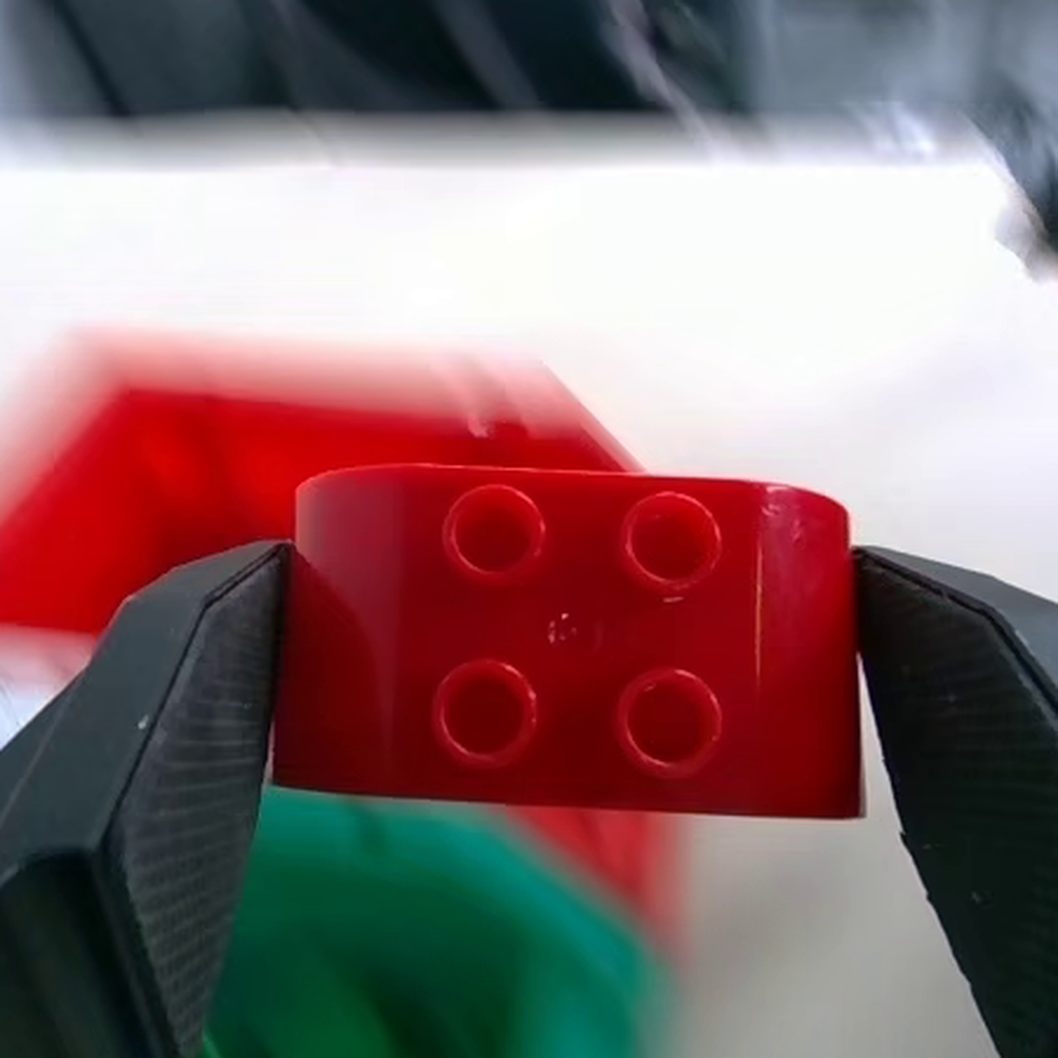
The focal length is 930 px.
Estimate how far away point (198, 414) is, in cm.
25.5
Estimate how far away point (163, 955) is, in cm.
6.3
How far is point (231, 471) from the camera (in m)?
0.257
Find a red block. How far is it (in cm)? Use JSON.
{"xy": [523, 638], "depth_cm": 8.7}
